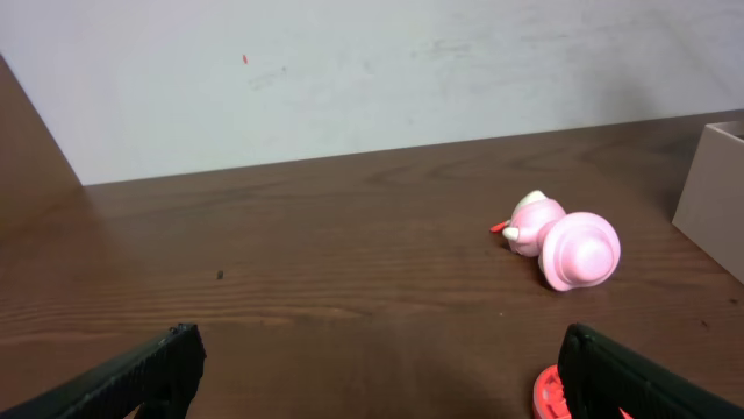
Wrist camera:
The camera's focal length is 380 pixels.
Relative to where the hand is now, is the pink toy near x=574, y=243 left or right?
right
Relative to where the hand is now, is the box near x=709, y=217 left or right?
right
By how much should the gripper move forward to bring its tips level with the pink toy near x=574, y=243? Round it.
0.18 m
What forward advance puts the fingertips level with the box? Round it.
0.22 m
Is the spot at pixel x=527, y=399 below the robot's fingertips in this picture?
yes
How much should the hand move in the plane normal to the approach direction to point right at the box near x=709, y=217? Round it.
0.29 m to the right, then 0.07 m down
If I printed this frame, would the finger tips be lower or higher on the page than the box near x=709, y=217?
lower
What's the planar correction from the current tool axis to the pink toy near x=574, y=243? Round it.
0.16 m to the right, then 0.08 m down
